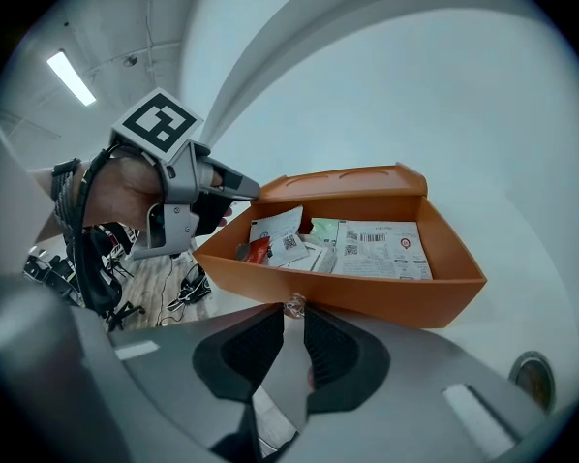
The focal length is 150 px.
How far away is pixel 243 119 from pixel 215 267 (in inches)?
48.63

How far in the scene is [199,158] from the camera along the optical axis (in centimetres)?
14.1

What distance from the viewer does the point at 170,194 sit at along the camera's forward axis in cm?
11.1

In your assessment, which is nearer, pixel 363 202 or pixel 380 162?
pixel 363 202

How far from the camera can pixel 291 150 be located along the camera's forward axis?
74.6 centimetres

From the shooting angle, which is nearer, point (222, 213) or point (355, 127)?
point (222, 213)

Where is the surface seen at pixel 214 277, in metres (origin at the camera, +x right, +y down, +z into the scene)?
(-0.089, 0.054, 0.159)

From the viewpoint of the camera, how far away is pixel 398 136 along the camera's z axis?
34.2 centimetres

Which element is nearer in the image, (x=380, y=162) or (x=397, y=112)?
(x=397, y=112)

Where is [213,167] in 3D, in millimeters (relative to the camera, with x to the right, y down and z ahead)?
(-88, -74, 151)

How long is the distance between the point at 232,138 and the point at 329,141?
110.3cm

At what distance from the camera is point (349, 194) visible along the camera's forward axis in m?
0.162

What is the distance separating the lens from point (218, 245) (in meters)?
0.170

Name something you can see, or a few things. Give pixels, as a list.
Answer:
- small knob (295,304)
- disc (535,372)

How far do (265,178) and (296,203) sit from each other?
1000 millimetres

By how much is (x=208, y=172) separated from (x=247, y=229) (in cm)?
8.8

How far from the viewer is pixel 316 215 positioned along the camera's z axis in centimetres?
19.5

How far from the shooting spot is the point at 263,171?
3.530 ft
